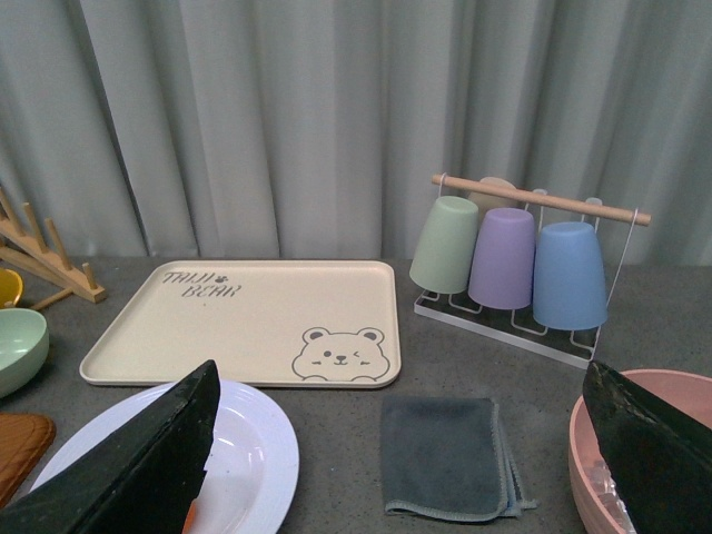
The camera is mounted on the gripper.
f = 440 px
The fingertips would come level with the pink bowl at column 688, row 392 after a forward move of 20.0 centimeters.
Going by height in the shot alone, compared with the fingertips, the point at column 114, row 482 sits lower.
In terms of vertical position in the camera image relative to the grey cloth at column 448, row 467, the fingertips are further up.
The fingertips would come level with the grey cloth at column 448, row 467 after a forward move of 18.2 centimeters.
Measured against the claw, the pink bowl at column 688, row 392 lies right.
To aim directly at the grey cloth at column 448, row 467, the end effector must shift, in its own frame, down.
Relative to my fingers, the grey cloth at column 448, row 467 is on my right.
